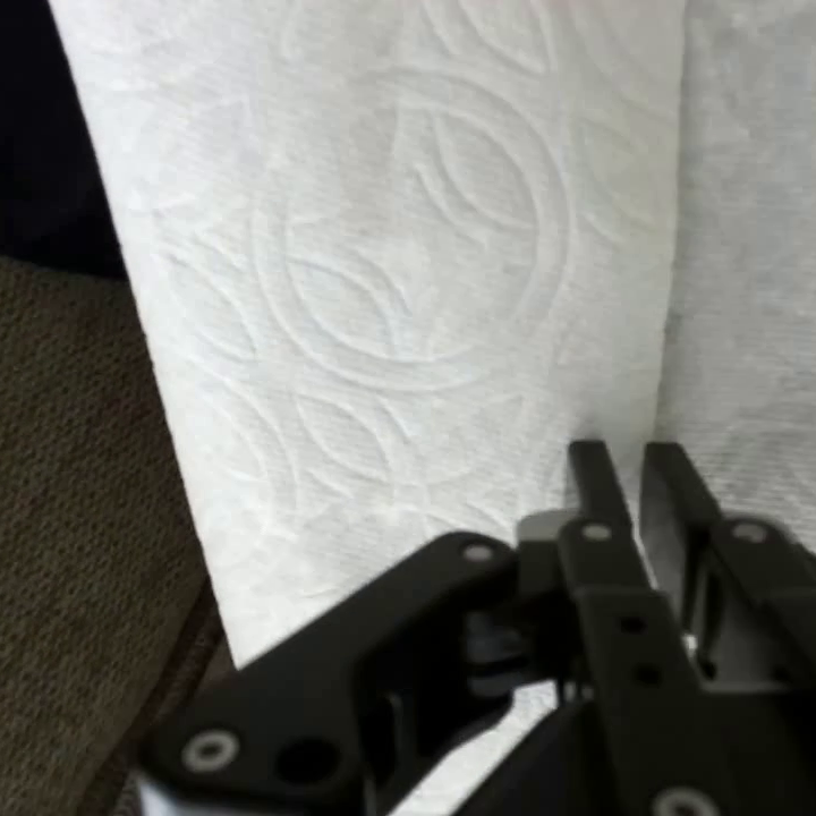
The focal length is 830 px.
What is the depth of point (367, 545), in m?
0.183
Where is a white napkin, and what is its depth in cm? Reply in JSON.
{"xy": [389, 162], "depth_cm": 15.3}
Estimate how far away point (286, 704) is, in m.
0.089
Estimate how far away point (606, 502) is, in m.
0.140
